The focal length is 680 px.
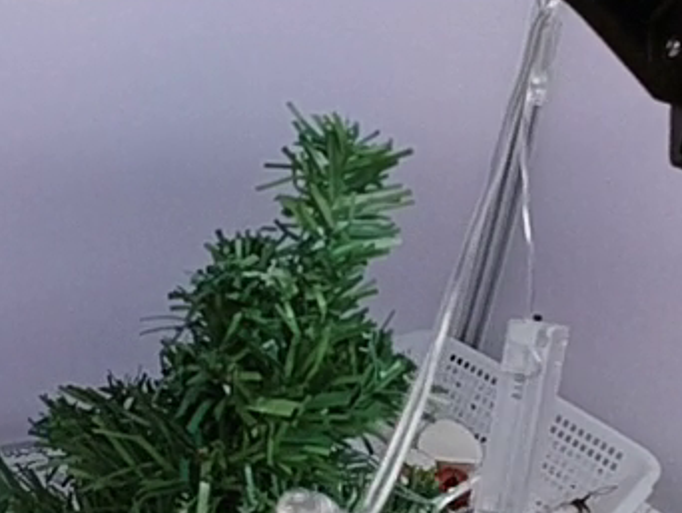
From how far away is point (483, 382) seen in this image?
79.6 centimetres

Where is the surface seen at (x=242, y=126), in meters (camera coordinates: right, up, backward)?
(-0.102, 0.134, -0.690)

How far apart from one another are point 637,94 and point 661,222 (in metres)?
0.163

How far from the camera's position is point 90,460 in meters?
0.186

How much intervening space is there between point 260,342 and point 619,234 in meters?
0.739

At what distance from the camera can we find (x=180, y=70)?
2.053 ft

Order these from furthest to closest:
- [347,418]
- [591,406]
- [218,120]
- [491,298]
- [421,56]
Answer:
[491,298] → [591,406] → [421,56] → [218,120] → [347,418]

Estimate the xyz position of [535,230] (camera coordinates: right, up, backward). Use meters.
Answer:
(0.275, 0.036, -0.936)

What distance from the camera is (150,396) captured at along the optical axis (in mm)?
188

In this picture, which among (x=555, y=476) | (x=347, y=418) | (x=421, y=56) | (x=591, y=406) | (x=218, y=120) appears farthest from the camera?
(x=591, y=406)

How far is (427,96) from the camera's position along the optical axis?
0.819 metres

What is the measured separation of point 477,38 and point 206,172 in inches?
15.55

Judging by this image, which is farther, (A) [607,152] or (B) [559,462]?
(A) [607,152]

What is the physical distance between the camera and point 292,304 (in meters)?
0.204

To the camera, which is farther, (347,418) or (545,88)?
(545,88)

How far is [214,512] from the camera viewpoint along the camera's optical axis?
0.173 m

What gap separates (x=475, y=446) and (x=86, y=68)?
58.2 centimetres

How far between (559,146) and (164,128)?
1.748 feet

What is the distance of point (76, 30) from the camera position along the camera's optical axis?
55.2 centimetres

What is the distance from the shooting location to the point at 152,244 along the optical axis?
2.238 feet

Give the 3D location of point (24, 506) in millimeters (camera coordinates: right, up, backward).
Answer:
(-102, -81, -195)

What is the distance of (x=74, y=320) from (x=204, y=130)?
0.236 meters

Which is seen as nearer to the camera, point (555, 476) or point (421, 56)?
point (555, 476)
